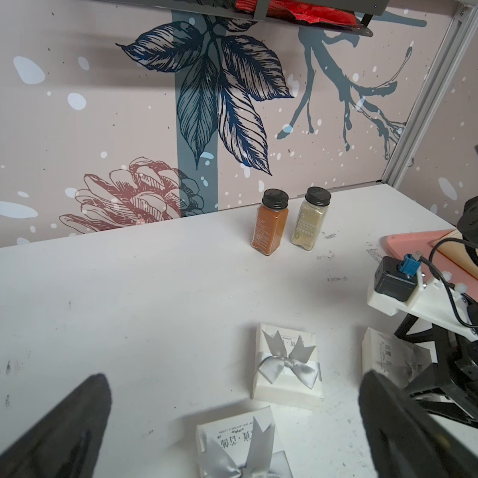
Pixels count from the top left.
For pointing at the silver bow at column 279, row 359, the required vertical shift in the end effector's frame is down.
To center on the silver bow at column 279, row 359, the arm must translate right.
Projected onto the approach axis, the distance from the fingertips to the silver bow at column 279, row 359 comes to 14.5 centimeters.
